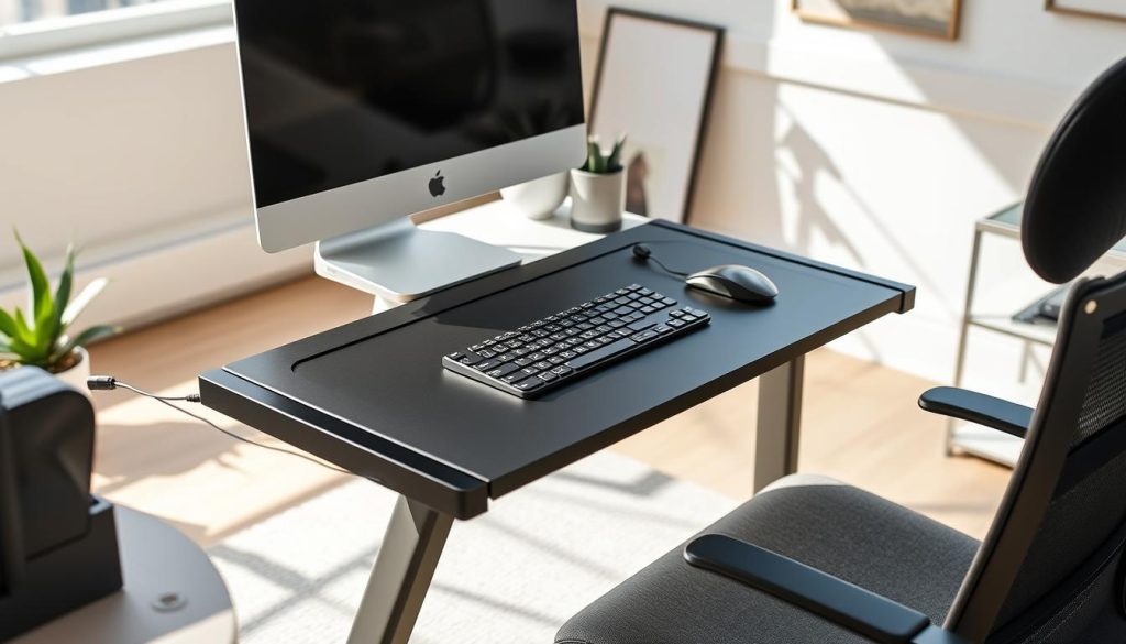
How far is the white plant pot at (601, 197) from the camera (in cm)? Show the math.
Edges: (597, 173), (597, 233)
Actual size ≈ 10.0 cm
Size in the image = 233 - 173 = 60 px
Focal length ≈ 1300 px
Distance = focal length × actual size / size in the image = 1300 × 10.0 / 60 = 216.7 cm
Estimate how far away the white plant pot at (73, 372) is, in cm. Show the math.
Edges: (84, 348), (85, 395)
Actual size ≈ 10.2 cm
Size in the image = √((85 - 84)² + (395 - 348)²) = 47 px
Distance = focal length × actual size / size in the image = 1300 × 10.2 / 47 = 282.1 cm
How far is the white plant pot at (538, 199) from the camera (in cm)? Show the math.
Edges: (499, 192), (569, 172)
Actual size ≈ 12.3 cm
Size in the image = √((569 - 499)² + (192 - 172)²) = 73 px
Distance = focal length × actual size / size in the image = 1300 × 12.3 / 73 = 219.0 cm
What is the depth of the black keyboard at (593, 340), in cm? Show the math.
Edges: (443, 365), (710, 316)
Actual size ≈ 34.8 cm
Size in the image = √((710 - 443)² + (365 - 316)²) = 271 px
Distance = focal length × actual size / size in the image = 1300 × 34.8 / 271 = 166.9 cm
